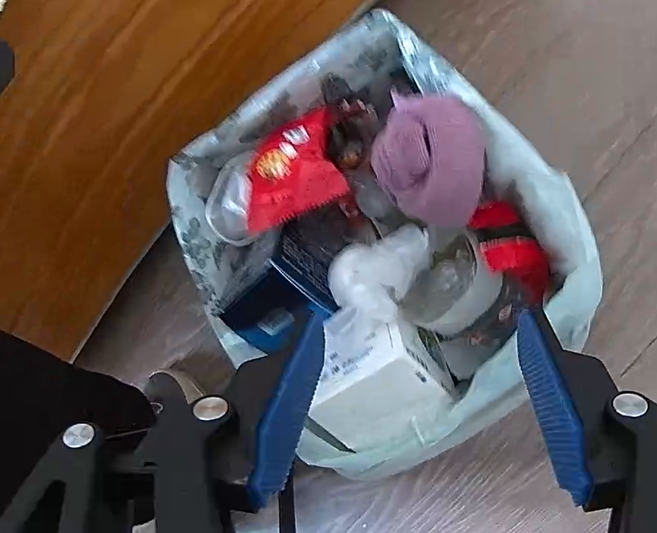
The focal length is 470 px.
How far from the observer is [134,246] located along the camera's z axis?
21.74 inches

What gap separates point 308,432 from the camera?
10.73 inches

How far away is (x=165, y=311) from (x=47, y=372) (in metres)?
0.259

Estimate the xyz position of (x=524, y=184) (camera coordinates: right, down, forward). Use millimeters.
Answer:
(104, -43, 233)

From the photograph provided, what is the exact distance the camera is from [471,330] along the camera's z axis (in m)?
0.276

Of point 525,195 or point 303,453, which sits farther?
point 303,453

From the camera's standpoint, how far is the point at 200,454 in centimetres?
7.4

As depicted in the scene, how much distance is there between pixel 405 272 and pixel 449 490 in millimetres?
270

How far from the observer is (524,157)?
0.222m

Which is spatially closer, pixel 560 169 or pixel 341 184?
pixel 341 184

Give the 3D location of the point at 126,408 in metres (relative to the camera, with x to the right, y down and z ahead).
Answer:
(-0.210, 0.149, 0.434)

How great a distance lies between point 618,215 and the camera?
376 millimetres

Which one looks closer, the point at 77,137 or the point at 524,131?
the point at 77,137

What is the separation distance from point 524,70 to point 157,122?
39.2 cm

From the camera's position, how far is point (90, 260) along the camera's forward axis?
1.701ft

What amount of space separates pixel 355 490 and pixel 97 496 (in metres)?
0.442

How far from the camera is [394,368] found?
24.5 cm

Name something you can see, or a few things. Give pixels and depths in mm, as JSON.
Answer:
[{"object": "trash bag", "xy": [571, 242], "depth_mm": 207}]
